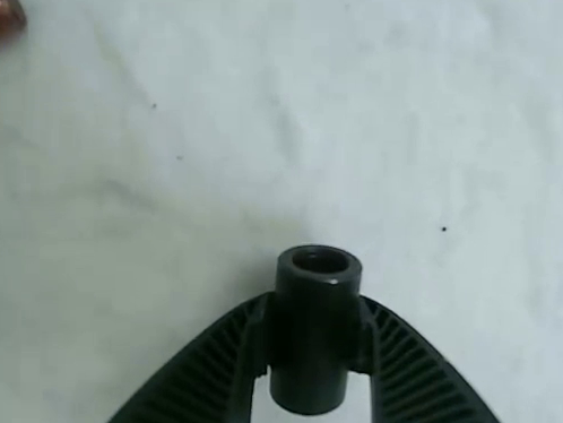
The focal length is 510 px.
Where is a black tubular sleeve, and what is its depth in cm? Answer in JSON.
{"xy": [312, 357], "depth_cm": 12.5}
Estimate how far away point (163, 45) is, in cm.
12.8
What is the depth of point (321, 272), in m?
0.132
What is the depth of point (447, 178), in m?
0.150
